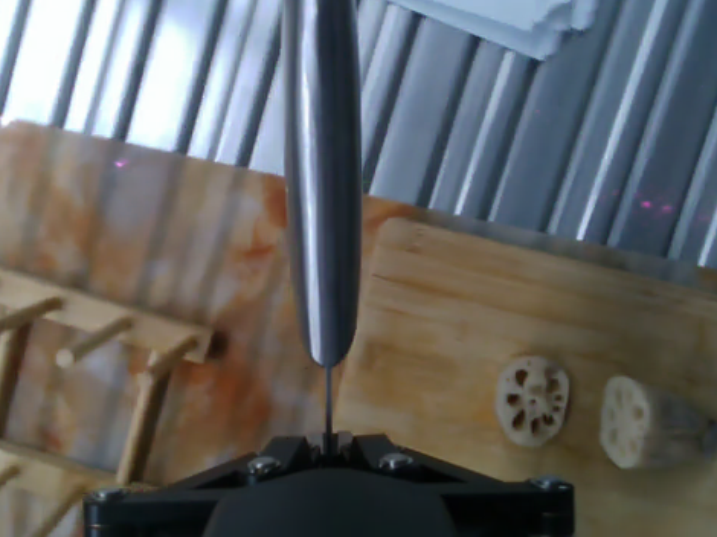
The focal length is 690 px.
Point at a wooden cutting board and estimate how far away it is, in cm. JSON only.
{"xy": [476, 301], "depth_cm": 43.3}
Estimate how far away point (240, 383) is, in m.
0.457
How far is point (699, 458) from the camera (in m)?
0.425
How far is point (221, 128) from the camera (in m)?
0.444
